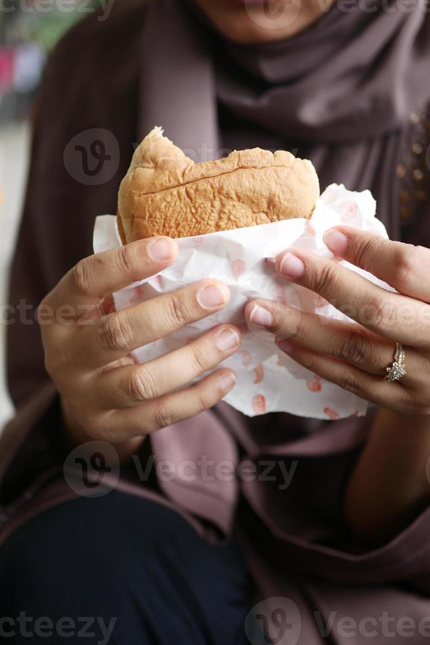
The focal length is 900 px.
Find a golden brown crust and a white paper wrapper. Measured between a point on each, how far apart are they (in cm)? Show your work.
Golden brown crust: at (210, 191), depth: about 42.5 cm
White paper wrapper: at (259, 282), depth: about 44.1 cm
Offset in the image plane: about 4.8 cm
Depth offset = 44.1 - 42.5 = 1.6 cm
Distance = sqrt(offset in the image plane^2 + depth offset^2) = sqrt(4.8^2 + 1.6^2) = 5.1 cm
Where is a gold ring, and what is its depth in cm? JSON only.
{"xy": [397, 365], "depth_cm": 45.4}
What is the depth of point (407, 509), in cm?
53.0
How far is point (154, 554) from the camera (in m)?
0.524
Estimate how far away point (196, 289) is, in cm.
43.1
